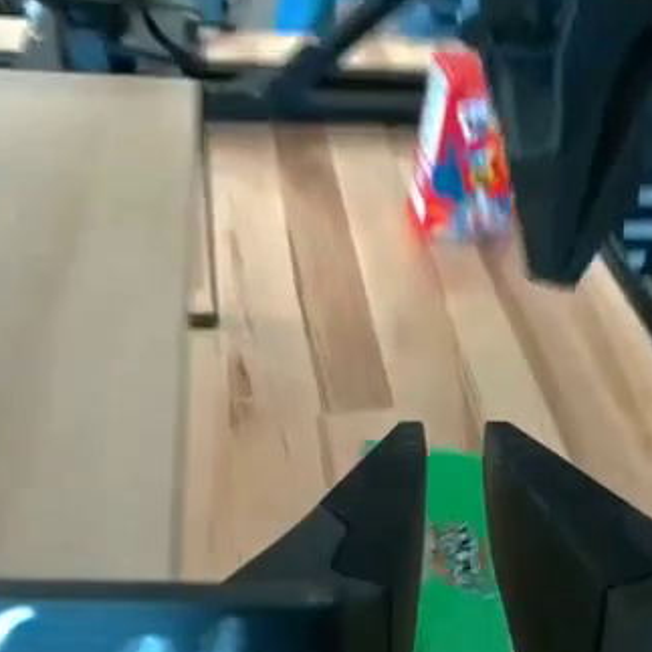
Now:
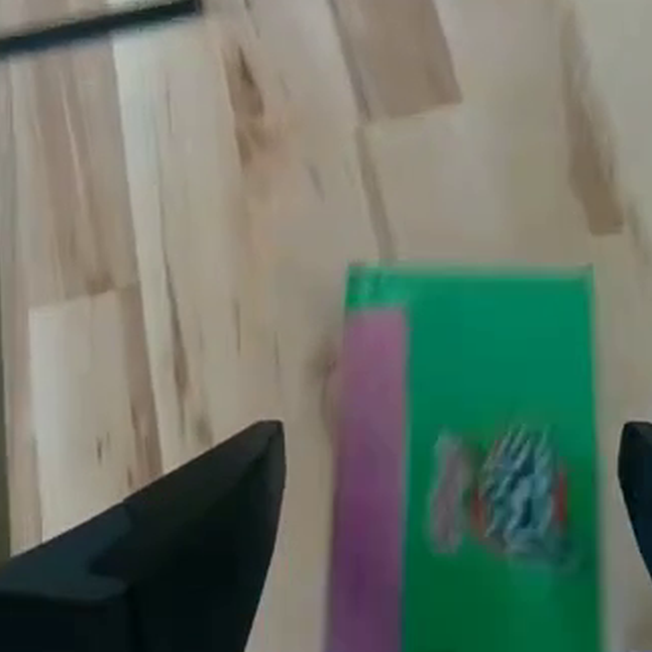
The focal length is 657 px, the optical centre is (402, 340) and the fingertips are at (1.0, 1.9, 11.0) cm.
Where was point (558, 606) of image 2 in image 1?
[482, 614]
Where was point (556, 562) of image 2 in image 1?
[480, 591]
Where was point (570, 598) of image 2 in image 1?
[492, 612]
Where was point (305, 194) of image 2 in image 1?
[277, 456]
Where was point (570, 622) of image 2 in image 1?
[493, 626]
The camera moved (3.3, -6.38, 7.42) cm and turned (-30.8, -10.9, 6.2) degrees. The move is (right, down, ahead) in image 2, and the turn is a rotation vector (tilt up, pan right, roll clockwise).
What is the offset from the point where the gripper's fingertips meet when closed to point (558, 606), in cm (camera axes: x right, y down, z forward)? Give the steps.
Match in image 1: (482, 614)
Lens distortion: small
Corrected for the turn = (482, 614) rotated by (30.8, 10.9, -6.2) degrees = (616, 232)
Parallax in y = 232 − 606 = -374 px
Pixels from centre = 232 − 340 = -108 px
Depth = (focal length × move down − pixels from centre × move ahead) / parallax = (657 × (-6.38) − (-108) × 7.42) / (-374) = (-4191.66 − (-801.36)) / (-374) = -3390.3 / (-374) = 9.1 cm
Right of the camera = (x − centre x) × depth / focal length = (558 − 402) × 9.1 / 657 = 2.2 cm
Down from the camera = (y − centre y) × depth / focal length = (606 − 340) × 9.1 / 657 = 3.7 cm
From the fingertips = (right, down, depth) − fingertips = (2.2, 3.7, 9.1) − (1.0, 1.9, 11.0) = (1.2, 1.8, -1.9) cm
Between the fingers? maybe
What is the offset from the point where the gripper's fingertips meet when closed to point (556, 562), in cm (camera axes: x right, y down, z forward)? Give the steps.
Match in image 1: (480, 591)
Lens distortion: small
Corrected for the turn = (480, 591) rotated by (30.8, 10.9, -6.2) degrees = (614, 211)
Parallax in y = 211 − 562 = -351 px
Pixels from centre = 211 − 340 = -129 px
Depth = (focal length × move down − pixels from centre × move ahead) / parallax = (657 × (-6.38) − (-129) × 7.42) / (-351) = (-4191.66 − (-957.18)) / (-351) = -3234.48 / (-351) = 9.2 cm
Right of the camera = (x − centre x) × depth / focal length = (556 − 402) × 9.2 / 657 = 2.2 cm
Down from the camera = (y − centre y) × depth / focal length = (562 − 340) × 9.2 / 657 = 3.1 cm
From the fingertips = (right, down, depth) − fingertips = (2.2, 3.1, 9.2) − (1.0, 1.9, 11.0) = (1.2, 1.2, -1.8) cm
Between the fingers? yes
